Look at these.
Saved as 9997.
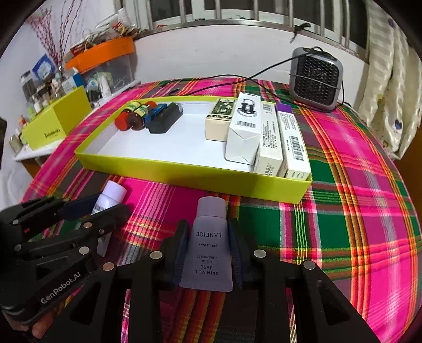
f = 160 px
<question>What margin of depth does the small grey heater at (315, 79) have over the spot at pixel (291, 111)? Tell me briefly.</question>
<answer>Looks like 2.1 inches.</answer>
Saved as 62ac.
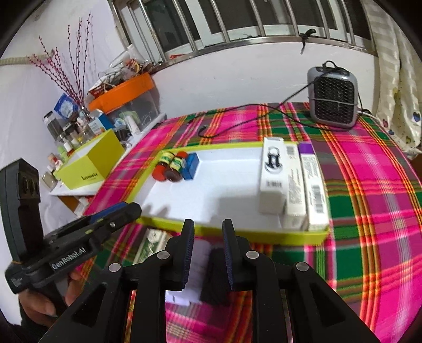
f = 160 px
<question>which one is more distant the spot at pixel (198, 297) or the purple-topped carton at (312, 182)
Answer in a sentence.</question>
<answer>The farther one is the purple-topped carton at (312, 182).</answer>
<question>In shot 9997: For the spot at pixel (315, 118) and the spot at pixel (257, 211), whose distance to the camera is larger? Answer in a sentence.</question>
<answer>The spot at pixel (315, 118) is deeper.</answer>
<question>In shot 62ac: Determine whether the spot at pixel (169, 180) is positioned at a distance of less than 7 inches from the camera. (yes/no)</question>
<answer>No.</answer>
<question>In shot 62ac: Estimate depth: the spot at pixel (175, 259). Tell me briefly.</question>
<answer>3.1 inches from the camera.</answer>
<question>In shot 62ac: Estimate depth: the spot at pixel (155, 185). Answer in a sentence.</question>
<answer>The depth is 11.8 inches.</answer>
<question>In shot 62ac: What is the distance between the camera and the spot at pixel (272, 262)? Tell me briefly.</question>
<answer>Around 2.7 inches.</answer>
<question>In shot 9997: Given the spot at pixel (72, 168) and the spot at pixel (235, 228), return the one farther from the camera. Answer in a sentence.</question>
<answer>I'd go with the spot at pixel (72, 168).</answer>
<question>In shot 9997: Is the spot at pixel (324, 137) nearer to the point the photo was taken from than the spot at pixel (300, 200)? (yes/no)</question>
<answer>No.</answer>
